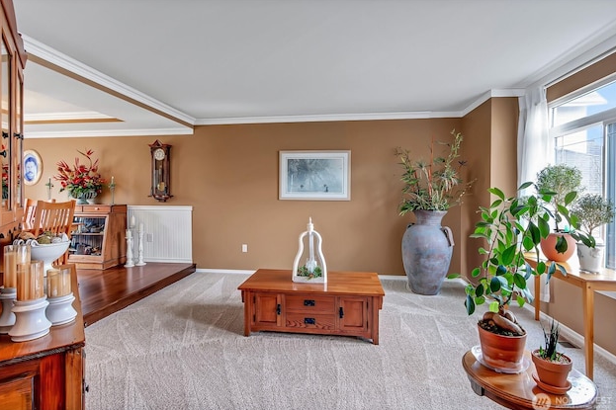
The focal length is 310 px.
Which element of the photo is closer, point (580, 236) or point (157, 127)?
point (580, 236)

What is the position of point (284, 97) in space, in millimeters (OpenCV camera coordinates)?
(-296, -1338, 3878)

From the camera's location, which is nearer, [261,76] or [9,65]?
[9,65]

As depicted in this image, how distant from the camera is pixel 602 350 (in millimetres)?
2449

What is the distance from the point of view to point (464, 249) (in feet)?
14.3

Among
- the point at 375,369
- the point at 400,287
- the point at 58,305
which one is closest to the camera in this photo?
the point at 58,305

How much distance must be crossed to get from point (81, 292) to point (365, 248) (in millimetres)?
3688

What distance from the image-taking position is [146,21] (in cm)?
218

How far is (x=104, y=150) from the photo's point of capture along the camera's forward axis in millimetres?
5284

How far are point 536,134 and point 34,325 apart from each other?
407 cm

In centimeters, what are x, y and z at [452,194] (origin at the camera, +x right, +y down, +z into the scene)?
(205, -15, 444)

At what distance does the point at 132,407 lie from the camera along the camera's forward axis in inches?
72.8

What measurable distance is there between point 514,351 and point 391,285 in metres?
3.17

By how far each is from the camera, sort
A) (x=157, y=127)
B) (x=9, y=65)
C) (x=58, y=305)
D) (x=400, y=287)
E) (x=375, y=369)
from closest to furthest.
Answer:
(x=58, y=305), (x=9, y=65), (x=375, y=369), (x=400, y=287), (x=157, y=127)

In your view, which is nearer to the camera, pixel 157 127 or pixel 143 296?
pixel 143 296

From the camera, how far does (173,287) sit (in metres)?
4.22

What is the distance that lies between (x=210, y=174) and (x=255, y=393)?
3.72 metres

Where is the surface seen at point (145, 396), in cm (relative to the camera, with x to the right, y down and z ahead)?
(-102, 120, 195)

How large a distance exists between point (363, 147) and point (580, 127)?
2469 millimetres

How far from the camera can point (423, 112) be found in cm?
451

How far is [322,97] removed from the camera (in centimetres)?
387

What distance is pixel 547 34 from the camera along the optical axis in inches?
93.1

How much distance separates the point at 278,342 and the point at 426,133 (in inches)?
139
